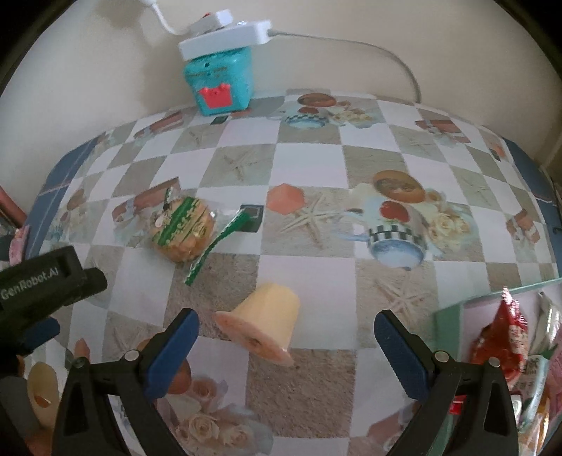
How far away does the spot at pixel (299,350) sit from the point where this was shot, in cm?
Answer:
11.9 centimetres.
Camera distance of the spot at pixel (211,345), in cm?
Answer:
12.3 centimetres.
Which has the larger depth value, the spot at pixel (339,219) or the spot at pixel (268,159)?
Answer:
The spot at pixel (268,159).
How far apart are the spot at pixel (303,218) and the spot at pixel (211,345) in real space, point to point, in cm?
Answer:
11.0 centimetres.
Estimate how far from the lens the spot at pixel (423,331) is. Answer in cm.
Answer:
11.6 centimetres.
